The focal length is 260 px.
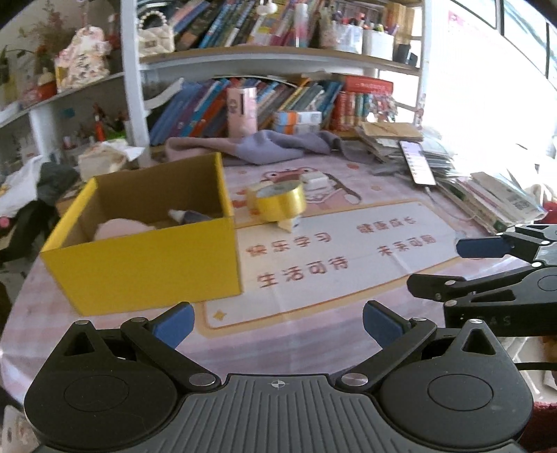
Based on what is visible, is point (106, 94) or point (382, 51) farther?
point (106, 94)

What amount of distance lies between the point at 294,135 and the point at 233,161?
230 millimetres

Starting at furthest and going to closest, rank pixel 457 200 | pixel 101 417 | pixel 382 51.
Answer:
1. pixel 382 51
2. pixel 457 200
3. pixel 101 417

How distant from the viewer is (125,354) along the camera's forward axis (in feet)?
0.26

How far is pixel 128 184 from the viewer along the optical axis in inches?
15.20

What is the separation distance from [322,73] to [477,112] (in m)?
1.12

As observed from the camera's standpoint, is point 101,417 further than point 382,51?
No

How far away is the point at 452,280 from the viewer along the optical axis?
13.7 centimetres

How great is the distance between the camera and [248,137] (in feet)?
2.09

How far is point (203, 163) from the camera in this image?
40.9 centimetres

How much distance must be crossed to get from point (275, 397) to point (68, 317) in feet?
1.23

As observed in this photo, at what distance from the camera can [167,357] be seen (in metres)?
0.07

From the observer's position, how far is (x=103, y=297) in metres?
0.26

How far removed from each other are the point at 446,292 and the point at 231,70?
0.94 meters

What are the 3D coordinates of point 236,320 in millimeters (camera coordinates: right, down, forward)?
(-51, 93, 293)

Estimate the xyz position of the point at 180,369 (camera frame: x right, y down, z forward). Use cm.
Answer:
(-2.8, 3.6, 6.2)

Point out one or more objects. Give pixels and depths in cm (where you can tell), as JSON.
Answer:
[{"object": "yellow cardboard box", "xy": [146, 268], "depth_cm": 25.5}, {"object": "white block", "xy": [315, 181], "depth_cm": 54.5}, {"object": "gold tape roll", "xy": [278, 200], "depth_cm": 40.8}, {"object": "small white charger cube", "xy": [290, 224], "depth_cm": 42.5}, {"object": "small dark bottle", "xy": [189, 216]}]

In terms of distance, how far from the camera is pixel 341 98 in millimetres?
779
